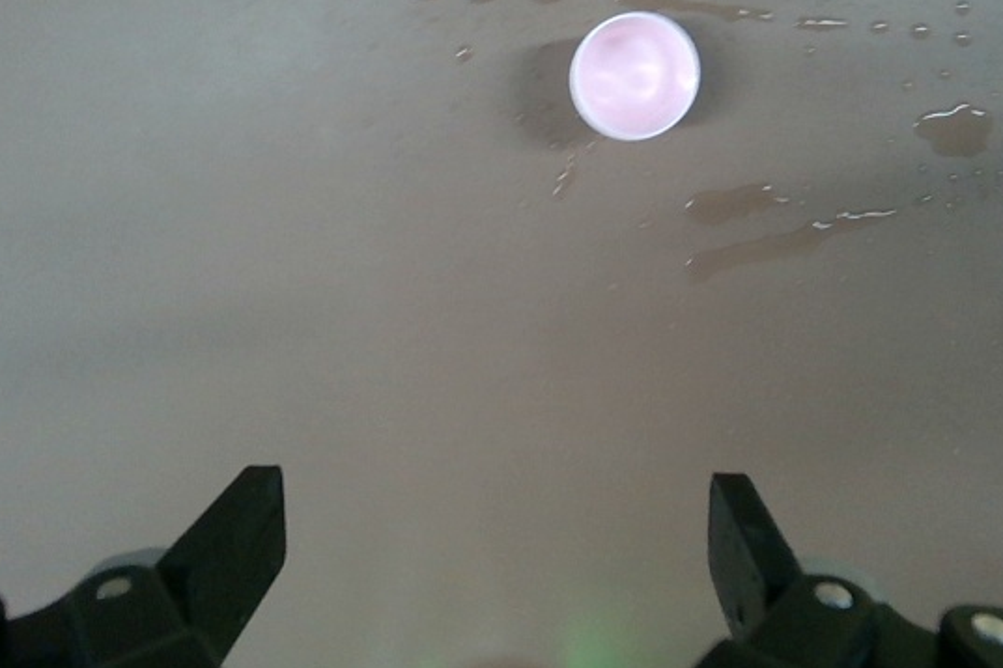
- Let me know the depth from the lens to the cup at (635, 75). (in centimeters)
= 49.0
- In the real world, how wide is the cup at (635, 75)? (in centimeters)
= 8.7
